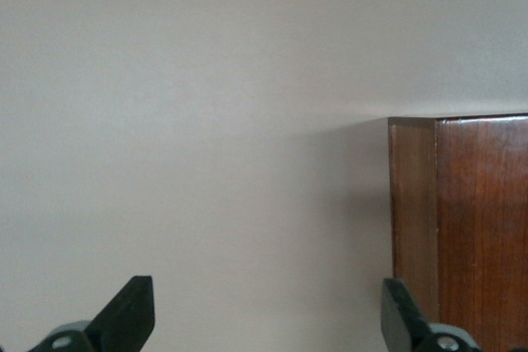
| the box near (509, 238) side-to-side offset from the gripper axis | Right: 23 cm |
| fingers to the box near (509, 238) forward along the tool axis | 23 cm |
